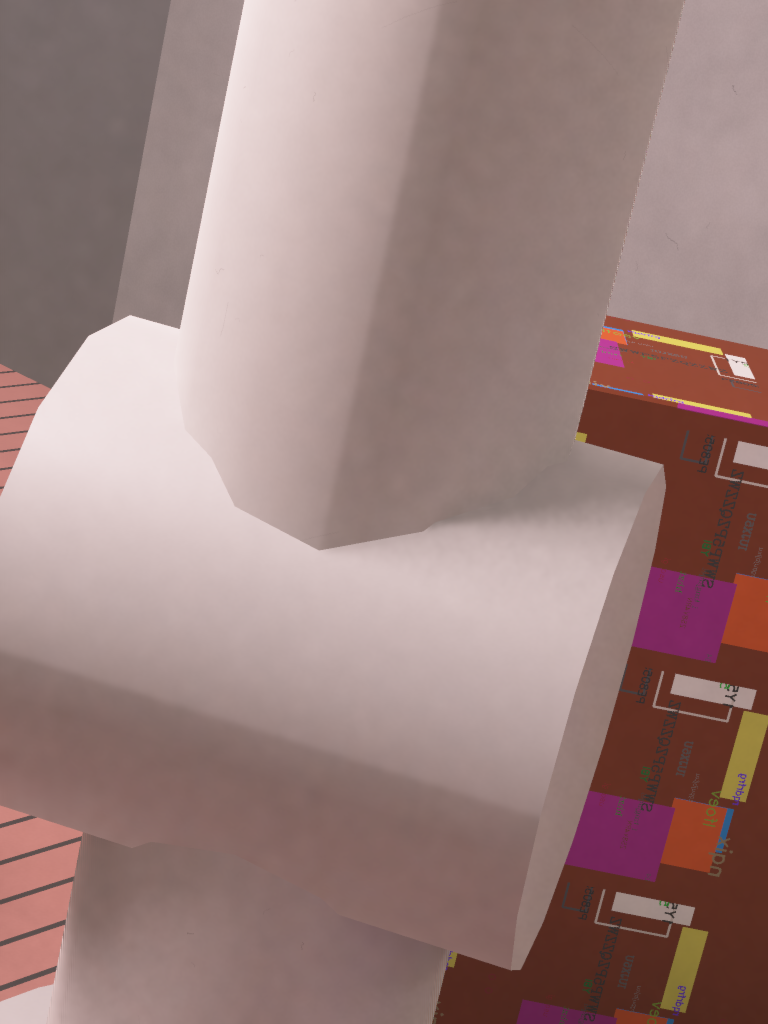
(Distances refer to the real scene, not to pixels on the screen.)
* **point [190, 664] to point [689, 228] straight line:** 71 centimeters
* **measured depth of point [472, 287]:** 36 centimeters
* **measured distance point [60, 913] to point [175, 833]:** 19 centimeters
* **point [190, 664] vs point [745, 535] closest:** point [190, 664]
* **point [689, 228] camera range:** 104 centimeters
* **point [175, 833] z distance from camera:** 38 centimeters
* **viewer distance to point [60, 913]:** 57 centimeters
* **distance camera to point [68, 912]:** 42 centimeters
